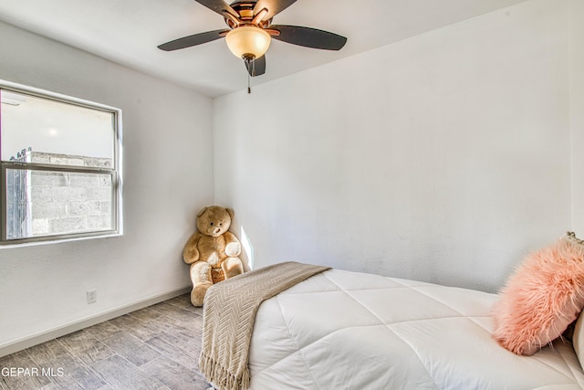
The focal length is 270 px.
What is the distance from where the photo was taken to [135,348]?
2.12 meters

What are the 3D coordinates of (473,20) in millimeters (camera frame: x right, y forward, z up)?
(1329, 1966, 1278)

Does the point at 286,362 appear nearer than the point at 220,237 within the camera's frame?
Yes

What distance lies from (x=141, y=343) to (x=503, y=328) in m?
2.45

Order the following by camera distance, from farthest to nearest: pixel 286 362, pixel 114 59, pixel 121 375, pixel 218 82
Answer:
1. pixel 218 82
2. pixel 114 59
3. pixel 121 375
4. pixel 286 362

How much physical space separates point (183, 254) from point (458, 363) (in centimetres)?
290

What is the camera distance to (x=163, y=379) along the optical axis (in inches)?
70.1

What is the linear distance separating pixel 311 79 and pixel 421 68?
1.03m

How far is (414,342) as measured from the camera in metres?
1.14

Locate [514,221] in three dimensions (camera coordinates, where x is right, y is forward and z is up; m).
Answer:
(1.53, 1.85, -0.18)

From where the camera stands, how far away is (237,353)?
59.0 inches

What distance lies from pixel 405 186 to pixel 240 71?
2000mm

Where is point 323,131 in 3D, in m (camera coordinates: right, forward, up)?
(0.31, 2.66, 0.63)

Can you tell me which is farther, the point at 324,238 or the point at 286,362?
the point at 324,238

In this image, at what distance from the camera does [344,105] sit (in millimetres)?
2539

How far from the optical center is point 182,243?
3.24 meters

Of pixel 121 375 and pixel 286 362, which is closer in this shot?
pixel 286 362

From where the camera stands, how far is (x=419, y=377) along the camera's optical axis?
1049 millimetres

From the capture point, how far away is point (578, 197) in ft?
5.36

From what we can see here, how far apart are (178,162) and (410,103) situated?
2562 mm

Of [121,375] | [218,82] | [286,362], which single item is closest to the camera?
[286,362]

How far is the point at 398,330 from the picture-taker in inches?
48.4

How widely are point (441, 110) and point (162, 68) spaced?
8.66ft
